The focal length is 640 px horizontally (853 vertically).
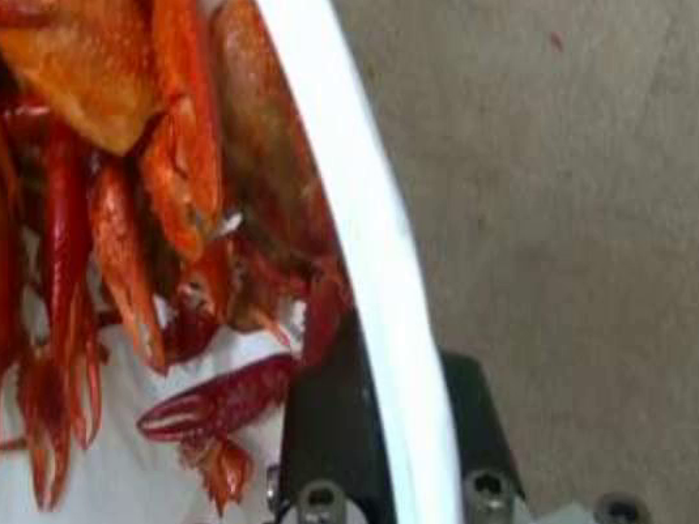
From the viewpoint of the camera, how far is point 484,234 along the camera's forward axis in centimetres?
73.2

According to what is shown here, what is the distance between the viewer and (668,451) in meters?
0.723

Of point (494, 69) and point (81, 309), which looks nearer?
point (81, 309)

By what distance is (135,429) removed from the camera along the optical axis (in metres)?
0.177

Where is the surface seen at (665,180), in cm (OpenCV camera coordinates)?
(33.0, -6.3, 68.4)

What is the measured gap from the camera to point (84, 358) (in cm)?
16.9

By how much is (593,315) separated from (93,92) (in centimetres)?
66.9

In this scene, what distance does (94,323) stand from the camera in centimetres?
16.9

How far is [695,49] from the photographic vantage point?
2.173 ft

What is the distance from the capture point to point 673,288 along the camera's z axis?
0.698 meters

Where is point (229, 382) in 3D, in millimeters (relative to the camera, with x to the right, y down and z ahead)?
(-33, 24, 171)

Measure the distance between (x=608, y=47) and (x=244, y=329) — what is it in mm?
617

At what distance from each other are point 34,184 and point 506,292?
2.077 feet

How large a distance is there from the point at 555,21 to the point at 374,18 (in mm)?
194

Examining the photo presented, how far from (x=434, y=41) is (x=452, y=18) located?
0.026 metres

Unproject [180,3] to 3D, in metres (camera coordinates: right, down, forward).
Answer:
(-0.038, -0.044, 0.143)

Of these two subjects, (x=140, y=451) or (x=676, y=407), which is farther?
(x=676, y=407)

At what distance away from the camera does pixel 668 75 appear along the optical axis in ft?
2.200

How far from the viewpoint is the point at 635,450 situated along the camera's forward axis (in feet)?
2.395

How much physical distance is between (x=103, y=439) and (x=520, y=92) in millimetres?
608

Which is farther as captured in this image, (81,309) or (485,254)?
(485,254)
